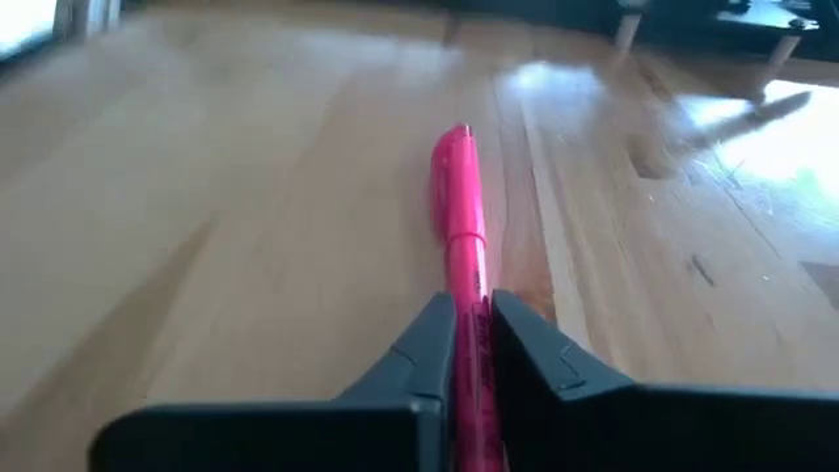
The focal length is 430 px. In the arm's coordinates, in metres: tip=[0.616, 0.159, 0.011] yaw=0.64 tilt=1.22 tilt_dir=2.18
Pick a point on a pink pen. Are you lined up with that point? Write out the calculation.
Pink pen: at (459, 197)
Where the gripper would land, going straight down: (469, 309)
Error right in the picture ~ -0.004 m
Error up in the picture ~ 0.018 m
Picture right, in the arm's axes = (cos(yaw), sin(yaw)) = (cos(0.64), sin(0.64)) = (0.802, 0.597)
Picture up, in the arm's axes = (-sin(yaw), cos(yaw)) = (-0.597, 0.802)
Move = error right * picture right + error up * picture up = -0.004 * (0.802, 0.597) + 0.018 * (-0.597, 0.802) = (-0.014, 0.012) m
New position = tip + move = (0.616, 0.159) + (-0.014, 0.012) = (0.602, 0.171) m
Length of the move = sqrt((-0.014)**2 + 0.012**2) = 0.018 m
Lined up (within 0.02 m)? 0.018 < 0.02, so yes
